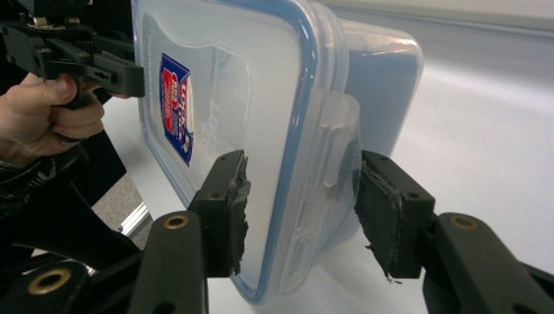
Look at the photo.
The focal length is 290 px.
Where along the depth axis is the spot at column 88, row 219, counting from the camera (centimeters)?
about 47.7 centimetres
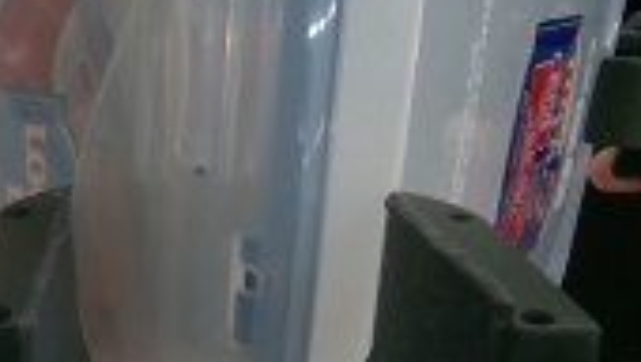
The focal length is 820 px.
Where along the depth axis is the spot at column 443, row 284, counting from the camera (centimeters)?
about 9.6 centimetres
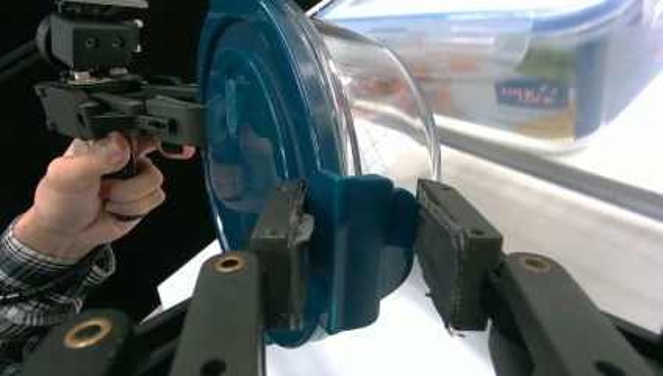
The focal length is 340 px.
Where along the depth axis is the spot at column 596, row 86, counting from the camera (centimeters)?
about 13.4 centimetres
